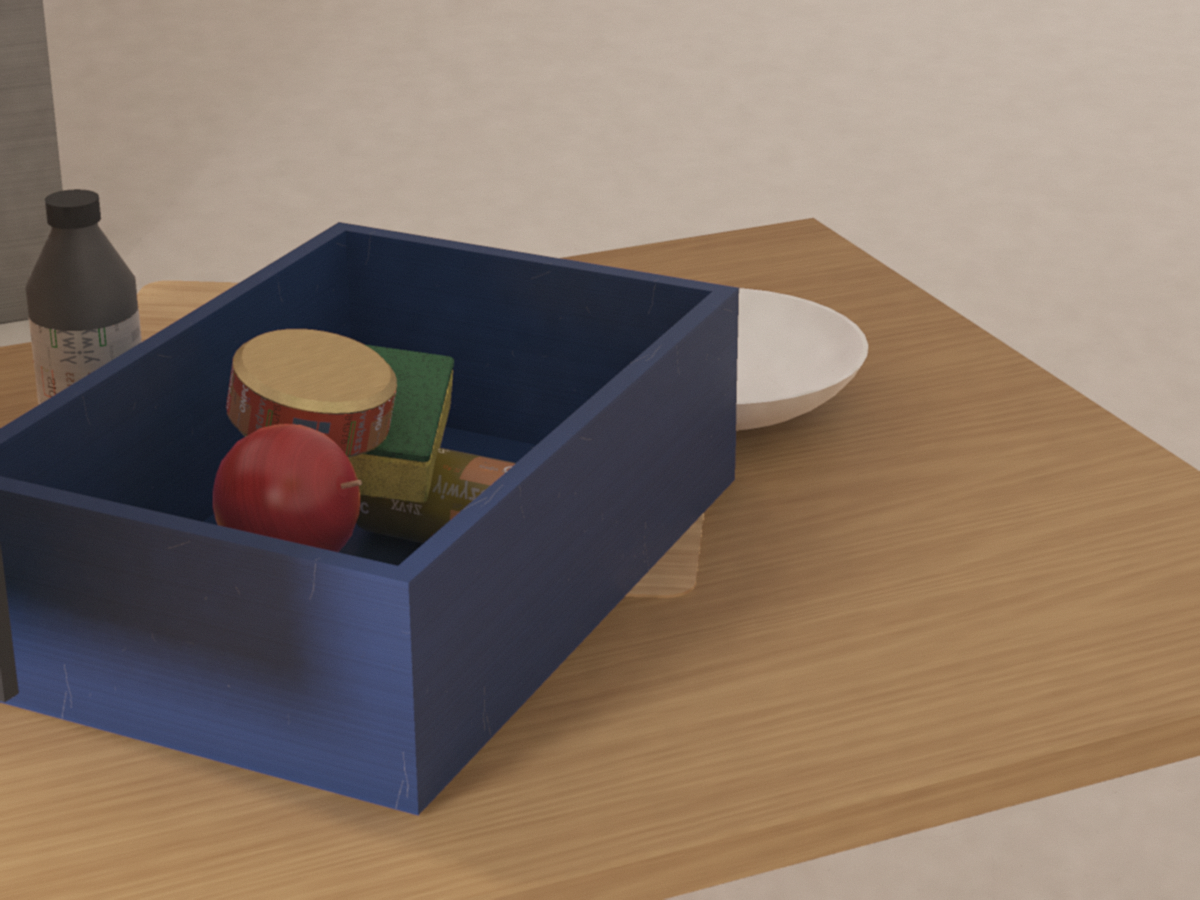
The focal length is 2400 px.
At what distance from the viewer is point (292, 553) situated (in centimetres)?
106.0

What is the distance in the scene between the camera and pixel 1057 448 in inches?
56.63

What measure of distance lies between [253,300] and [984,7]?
408.2 centimetres

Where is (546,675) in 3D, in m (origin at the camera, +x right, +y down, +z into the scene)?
(-0.027, 0.112, 1.193)

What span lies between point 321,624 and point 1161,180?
3336 millimetres

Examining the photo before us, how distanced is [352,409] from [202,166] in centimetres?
313.6

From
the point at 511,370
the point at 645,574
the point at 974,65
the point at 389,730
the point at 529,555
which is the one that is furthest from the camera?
the point at 974,65

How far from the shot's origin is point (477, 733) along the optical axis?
1.130 metres

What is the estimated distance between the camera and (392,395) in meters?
1.235

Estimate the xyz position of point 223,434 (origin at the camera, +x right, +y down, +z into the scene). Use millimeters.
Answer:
(-212, -9, 1348)

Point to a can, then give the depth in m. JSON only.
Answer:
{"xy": [313, 387], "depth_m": 1.216}

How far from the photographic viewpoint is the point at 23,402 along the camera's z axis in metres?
1.505

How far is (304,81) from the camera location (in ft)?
15.494

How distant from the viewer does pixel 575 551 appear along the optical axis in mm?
1199

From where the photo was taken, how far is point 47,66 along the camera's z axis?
11.372 feet

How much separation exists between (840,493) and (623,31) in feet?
12.360

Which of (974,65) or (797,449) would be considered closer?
(797,449)

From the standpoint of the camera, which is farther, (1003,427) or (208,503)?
(1003,427)
